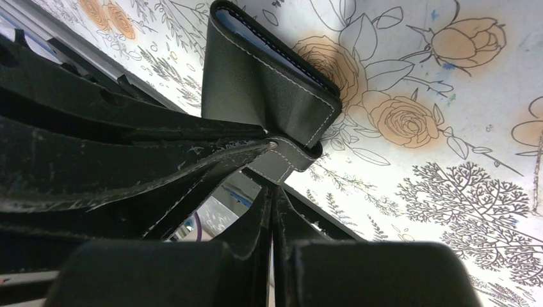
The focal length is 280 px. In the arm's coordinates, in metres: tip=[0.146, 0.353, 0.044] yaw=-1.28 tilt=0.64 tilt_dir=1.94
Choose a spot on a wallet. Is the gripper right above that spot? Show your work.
Wallet: pixel (264, 89)
Going straight down, the gripper lands at: (297, 162)
Offset right in the picture ~ -0.023 m
Offset up in the picture ~ 0.041 m
Picture right, in the arm's axes = (cos(yaw), sin(yaw)) = (cos(-1.28), sin(-1.28)) = (0.287, -0.958)
Picture up, in the arm's axes = (-sin(yaw), cos(yaw)) = (0.958, 0.287)
Move = offset right * picture right + offset up * picture up = -0.023 * (0.287, -0.958) + 0.041 * (0.958, 0.287) = (0.033, 0.034) m
Target = tip + move = (0.146, 0.353) + (0.033, 0.034) = (0.179, 0.387) m
Distance to move = sqrt(0.033**2 + 0.034**2) = 0.047 m
Lined up (within 0.02 m)? 0.047 >= 0.02, so no
